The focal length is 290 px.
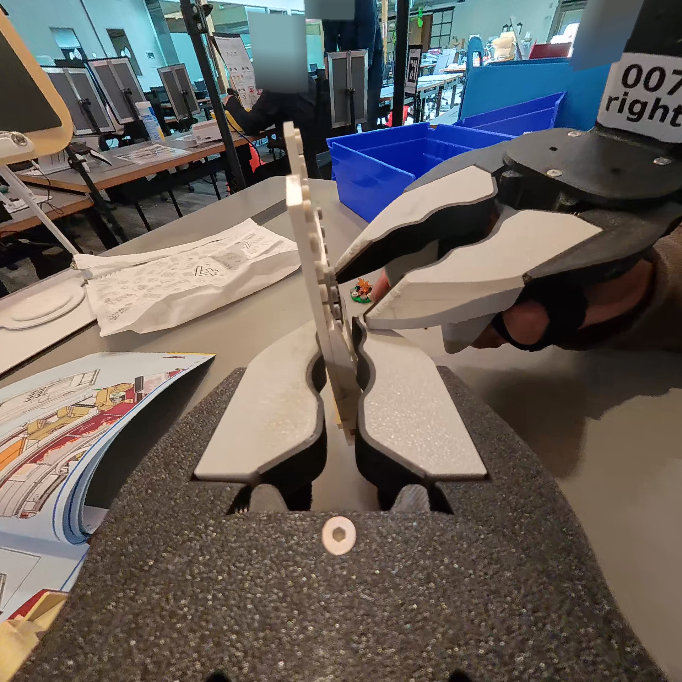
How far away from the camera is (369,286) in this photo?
323 millimetres

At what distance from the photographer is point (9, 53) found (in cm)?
30.9

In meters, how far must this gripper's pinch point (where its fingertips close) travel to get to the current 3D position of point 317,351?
0.045

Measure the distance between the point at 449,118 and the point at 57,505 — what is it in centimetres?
278.5

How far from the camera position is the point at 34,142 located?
0.333 metres

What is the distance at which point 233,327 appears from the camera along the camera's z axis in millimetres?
308

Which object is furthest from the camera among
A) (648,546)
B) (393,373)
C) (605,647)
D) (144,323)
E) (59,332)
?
(59,332)

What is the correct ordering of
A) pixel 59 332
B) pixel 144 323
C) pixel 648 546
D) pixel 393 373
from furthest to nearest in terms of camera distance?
pixel 59 332, pixel 144 323, pixel 648 546, pixel 393 373

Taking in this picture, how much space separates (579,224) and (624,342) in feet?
0.486

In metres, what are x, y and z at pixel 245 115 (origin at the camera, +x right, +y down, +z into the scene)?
(-0.599, -1.417, 1.797)

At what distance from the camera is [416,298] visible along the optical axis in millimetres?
104

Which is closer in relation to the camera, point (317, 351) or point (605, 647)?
point (605, 647)

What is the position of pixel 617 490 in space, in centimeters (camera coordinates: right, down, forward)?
(16.6, 9.0, 17.2)

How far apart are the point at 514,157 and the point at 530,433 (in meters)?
0.173

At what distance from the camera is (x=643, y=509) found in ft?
0.537

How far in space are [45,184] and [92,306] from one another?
1758mm

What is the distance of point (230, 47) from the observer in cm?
216.9

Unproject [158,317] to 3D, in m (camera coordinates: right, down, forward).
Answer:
(-0.192, -0.025, 0.301)

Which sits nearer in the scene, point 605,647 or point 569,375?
point 605,647

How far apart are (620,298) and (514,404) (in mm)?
96

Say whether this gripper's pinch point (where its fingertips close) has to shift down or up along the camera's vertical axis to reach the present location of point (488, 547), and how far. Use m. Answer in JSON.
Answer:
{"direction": "down", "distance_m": 0.044}

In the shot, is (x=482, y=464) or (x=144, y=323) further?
(x=144, y=323)

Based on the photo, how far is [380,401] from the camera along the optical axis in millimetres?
82

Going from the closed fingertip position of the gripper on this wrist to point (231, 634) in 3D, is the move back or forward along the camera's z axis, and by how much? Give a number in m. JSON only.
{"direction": "back", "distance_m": 0.105}

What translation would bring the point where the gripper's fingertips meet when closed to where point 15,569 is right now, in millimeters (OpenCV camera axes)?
(-182, 138, 17)

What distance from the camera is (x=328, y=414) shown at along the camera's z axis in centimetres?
22.4

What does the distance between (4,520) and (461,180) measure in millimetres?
292
